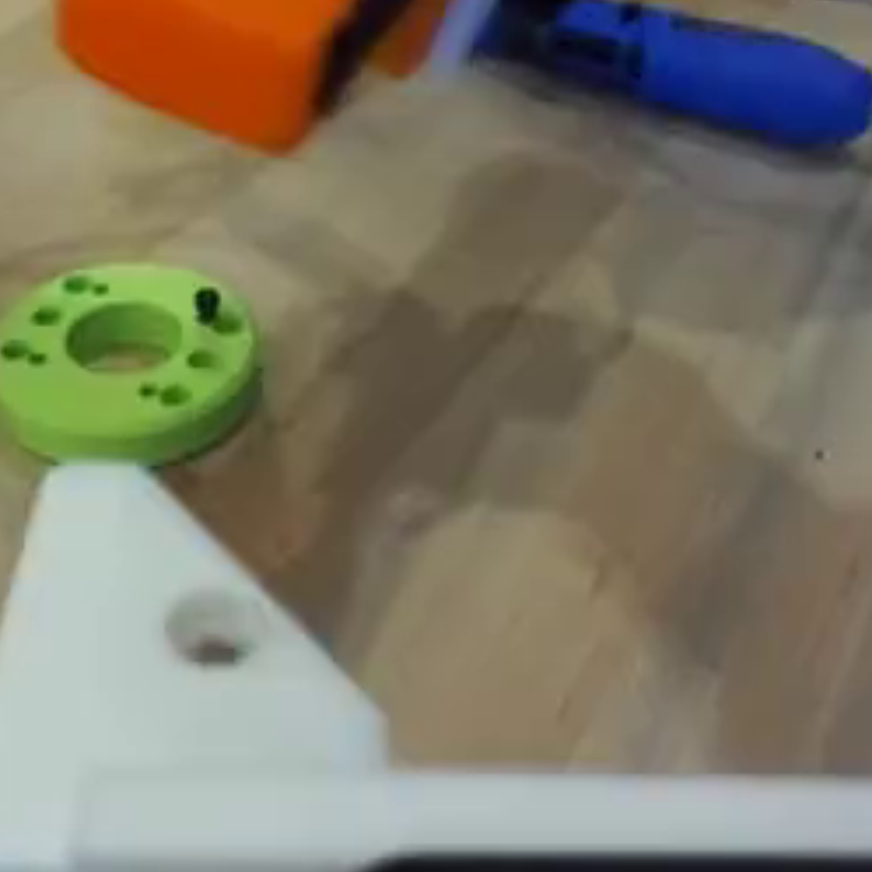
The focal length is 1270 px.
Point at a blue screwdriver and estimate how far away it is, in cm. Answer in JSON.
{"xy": [723, 71], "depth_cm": 57.0}
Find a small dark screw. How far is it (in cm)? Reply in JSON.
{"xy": [208, 306], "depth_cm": 42.4}
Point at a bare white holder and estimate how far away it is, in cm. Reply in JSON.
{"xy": [162, 702], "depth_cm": 12.6}
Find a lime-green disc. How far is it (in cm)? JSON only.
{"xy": [117, 358], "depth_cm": 44.0}
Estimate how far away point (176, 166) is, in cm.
54.7
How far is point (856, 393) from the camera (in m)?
0.447
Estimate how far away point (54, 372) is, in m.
0.403
